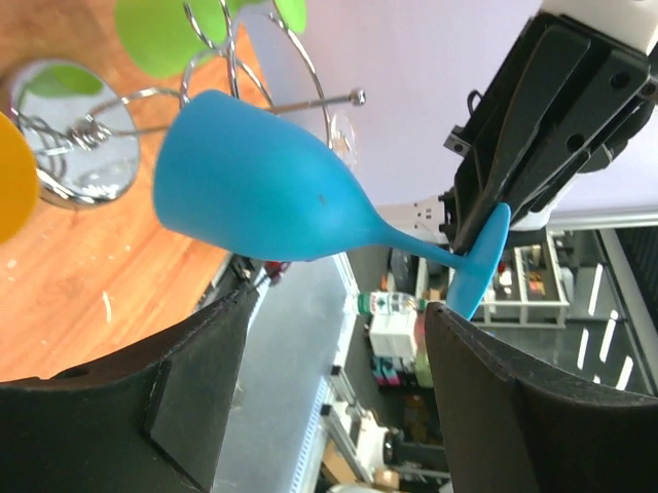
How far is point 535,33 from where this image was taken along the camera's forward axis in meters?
0.20

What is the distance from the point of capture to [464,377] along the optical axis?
100mm

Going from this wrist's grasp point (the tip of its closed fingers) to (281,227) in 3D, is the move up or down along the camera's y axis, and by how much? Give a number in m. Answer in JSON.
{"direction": "up", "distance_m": 0.029}

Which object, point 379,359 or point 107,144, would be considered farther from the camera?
point 379,359

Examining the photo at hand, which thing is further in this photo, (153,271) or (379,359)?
(379,359)

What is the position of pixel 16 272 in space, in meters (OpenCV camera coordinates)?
(-0.286, 0.020, 0.357)

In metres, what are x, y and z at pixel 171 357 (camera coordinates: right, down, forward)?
(-0.034, 0.023, 0.084)

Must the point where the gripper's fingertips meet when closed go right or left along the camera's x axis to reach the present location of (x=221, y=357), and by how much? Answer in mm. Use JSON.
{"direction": "left", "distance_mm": 33}

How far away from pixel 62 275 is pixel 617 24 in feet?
1.56

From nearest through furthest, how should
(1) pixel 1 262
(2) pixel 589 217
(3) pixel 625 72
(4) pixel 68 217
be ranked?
(3) pixel 625 72
(1) pixel 1 262
(4) pixel 68 217
(2) pixel 589 217

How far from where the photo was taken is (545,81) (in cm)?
20.0

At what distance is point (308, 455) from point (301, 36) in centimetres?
88.2

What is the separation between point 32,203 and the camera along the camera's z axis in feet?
0.71

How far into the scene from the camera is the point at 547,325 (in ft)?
14.66

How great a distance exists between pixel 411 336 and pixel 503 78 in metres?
3.80

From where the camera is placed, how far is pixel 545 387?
6.9 centimetres

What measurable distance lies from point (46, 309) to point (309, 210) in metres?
0.33

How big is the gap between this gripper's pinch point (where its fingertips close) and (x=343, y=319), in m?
1.04

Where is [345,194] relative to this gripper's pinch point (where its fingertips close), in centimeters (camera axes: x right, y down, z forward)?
(0.6, -4.6, 5.2)

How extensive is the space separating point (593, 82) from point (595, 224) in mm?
846

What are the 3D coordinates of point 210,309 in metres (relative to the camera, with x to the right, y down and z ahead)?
(-0.037, 0.018, 0.120)

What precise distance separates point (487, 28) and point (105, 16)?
59.6 cm

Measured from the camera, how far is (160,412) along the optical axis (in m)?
0.08

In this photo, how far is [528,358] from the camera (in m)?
0.09

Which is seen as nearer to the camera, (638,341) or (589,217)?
(589,217)

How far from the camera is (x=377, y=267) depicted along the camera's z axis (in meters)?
4.62

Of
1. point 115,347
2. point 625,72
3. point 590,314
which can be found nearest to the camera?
point 625,72
